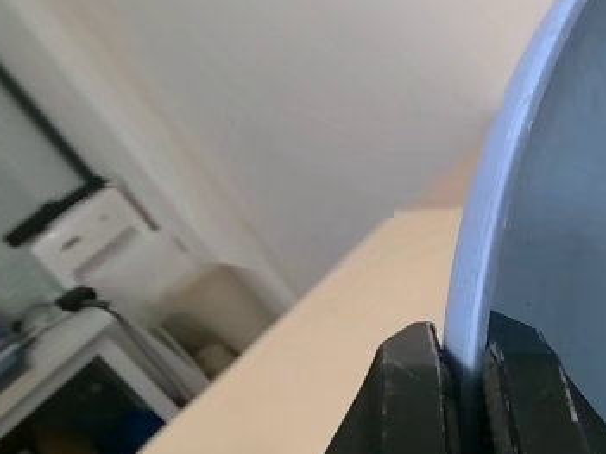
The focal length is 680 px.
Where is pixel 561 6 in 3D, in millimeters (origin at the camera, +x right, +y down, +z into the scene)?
(34, -29, 89)

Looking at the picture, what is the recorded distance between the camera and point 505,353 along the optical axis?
75mm

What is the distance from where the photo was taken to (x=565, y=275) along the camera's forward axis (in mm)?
114

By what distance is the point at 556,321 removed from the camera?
112 mm

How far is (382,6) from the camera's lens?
85.7 centimetres

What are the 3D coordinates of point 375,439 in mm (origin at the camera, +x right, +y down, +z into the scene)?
(7, 21, 67)

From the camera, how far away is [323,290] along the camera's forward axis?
766mm

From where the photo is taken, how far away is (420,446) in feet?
0.211

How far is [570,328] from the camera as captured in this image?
11.4 cm

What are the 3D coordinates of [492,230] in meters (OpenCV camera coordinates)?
(0.023, 0.000, 0.079)

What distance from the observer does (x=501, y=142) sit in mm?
83

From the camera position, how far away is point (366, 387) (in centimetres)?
7.6
